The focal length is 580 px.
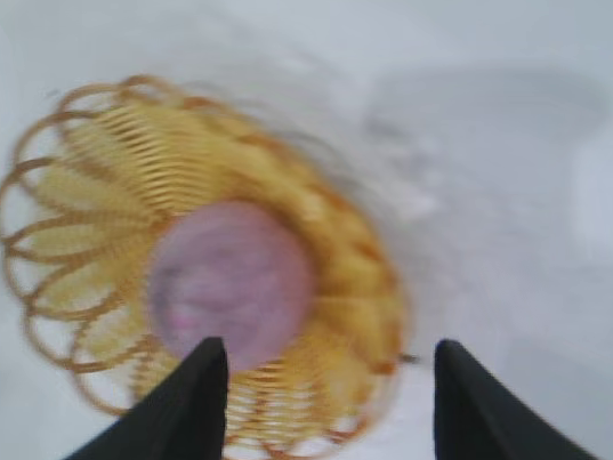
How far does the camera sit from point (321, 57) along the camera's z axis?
8.83 inches

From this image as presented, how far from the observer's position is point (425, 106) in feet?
0.70

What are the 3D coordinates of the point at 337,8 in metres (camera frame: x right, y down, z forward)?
(0.012, -0.083, 0.220)

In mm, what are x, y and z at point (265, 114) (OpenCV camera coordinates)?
(-16, -46, 234)

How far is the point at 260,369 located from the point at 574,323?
11.8 centimetres

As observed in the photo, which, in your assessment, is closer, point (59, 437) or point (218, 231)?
point (218, 231)

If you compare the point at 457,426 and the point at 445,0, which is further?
the point at 445,0

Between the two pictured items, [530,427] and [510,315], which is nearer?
[530,427]

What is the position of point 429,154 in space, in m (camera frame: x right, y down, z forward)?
(0.046, -0.028, 0.216)

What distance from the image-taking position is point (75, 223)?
25.2cm

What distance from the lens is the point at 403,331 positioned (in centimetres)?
22.7

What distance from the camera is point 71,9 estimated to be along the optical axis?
25.6 centimetres

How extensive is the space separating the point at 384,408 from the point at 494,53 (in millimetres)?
141

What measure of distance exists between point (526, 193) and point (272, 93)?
0.10 meters

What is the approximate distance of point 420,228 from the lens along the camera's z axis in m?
0.22

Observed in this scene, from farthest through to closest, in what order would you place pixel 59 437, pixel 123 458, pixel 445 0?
pixel 59 437 → pixel 445 0 → pixel 123 458

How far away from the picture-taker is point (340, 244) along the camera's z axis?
0.22 metres

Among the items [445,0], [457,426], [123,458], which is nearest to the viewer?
[123,458]

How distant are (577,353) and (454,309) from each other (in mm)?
45

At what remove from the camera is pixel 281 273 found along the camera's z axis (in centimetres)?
21.7

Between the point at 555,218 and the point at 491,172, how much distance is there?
0.03 meters

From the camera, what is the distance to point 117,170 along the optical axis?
0.24m

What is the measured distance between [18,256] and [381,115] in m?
0.17
